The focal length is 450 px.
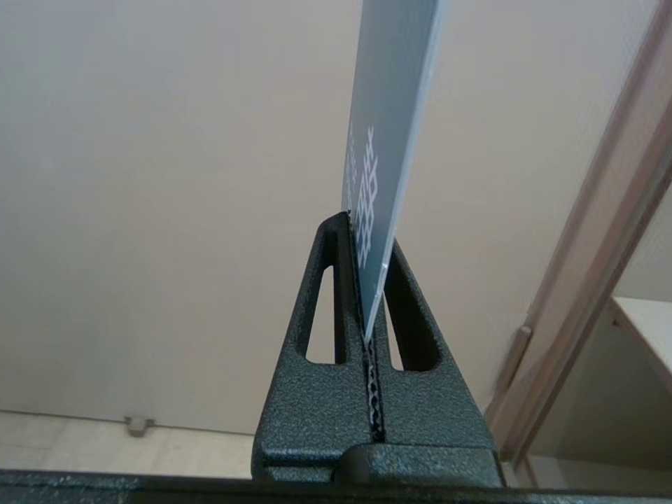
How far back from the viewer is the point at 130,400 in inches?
29.76

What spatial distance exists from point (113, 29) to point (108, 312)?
39.7 cm

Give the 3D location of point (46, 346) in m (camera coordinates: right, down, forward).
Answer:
(-0.472, 0.155, 0.704)

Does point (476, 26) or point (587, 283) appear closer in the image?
point (476, 26)

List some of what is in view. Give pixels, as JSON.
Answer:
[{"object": "flat blue-grey card sign", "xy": [388, 133]}]

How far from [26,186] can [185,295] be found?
24.7 cm

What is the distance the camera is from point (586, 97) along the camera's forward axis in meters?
0.494

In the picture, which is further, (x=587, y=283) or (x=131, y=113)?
(x=587, y=283)

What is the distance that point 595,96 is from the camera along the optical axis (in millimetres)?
494

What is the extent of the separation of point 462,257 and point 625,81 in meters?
0.257

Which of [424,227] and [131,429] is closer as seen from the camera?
[424,227]

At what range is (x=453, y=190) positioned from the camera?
548 millimetres

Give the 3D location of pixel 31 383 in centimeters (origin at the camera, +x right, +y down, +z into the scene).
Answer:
(-53.3, 23.1, 75.5)

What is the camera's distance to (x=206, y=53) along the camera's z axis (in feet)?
1.520

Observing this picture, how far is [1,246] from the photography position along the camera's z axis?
60.5cm

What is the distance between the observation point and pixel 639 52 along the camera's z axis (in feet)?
1.548

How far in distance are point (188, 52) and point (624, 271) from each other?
1.944 feet

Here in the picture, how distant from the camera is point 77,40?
0.460 m
